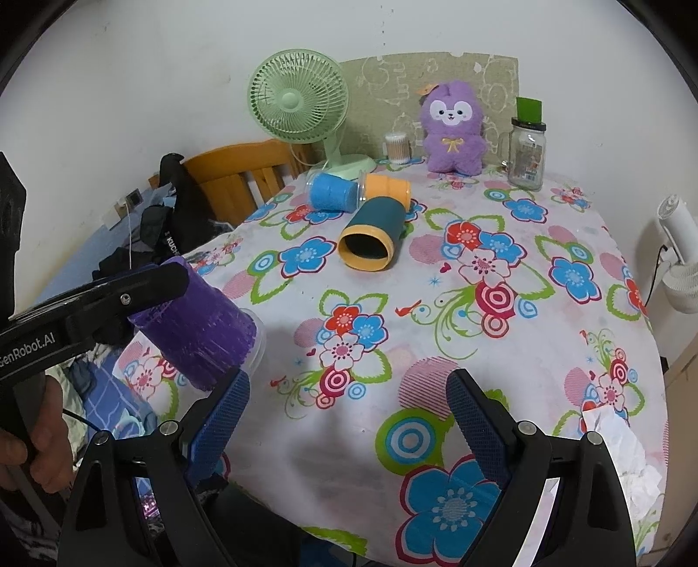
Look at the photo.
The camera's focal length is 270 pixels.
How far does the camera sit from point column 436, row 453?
About 16.9 centimeters.
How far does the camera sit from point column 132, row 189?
About 107.2 centimeters.
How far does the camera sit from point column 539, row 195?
About 39.6 centimeters.
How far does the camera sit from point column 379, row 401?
About 21.0 centimeters.
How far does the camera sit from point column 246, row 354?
About 16.0 centimeters.
